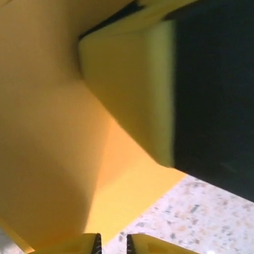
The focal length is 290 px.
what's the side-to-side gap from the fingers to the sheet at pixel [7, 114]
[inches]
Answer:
1.2 in to the left
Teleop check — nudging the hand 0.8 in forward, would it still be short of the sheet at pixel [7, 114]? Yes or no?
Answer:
No
